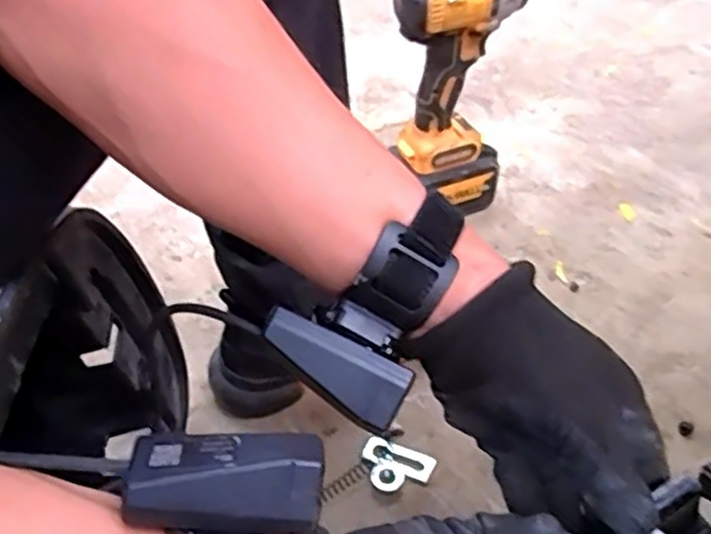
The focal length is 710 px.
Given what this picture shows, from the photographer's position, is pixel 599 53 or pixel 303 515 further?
pixel 599 53

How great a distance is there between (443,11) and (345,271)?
43.6 cm

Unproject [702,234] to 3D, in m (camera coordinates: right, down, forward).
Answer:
(0.382, -0.032, 0.804)

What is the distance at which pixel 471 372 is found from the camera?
306 millimetres

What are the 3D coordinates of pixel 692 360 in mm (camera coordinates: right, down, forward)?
(317, 91, 670)

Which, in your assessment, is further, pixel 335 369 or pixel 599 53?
pixel 599 53

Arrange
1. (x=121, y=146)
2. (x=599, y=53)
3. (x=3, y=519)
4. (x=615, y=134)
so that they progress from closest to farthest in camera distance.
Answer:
(x=3, y=519) → (x=121, y=146) → (x=615, y=134) → (x=599, y=53)

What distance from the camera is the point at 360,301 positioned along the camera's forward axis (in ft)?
1.007

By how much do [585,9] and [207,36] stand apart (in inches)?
40.96

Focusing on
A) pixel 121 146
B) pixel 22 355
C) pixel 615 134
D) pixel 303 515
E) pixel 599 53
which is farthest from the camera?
pixel 599 53

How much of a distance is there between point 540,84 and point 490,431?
79.8 cm

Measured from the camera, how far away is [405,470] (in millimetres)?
584

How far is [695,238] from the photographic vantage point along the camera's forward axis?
0.797 meters

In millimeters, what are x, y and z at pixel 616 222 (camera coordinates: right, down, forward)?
(293, -46, 817)

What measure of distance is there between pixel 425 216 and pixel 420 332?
51 mm

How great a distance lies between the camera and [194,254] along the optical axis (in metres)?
0.798

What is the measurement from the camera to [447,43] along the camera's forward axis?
714 millimetres

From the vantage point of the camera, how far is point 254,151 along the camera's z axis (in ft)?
0.918

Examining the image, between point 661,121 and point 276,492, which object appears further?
point 661,121

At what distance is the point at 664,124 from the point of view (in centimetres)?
95.5

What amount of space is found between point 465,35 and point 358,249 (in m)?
0.474

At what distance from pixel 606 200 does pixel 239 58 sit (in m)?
0.669

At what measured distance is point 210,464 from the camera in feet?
0.792
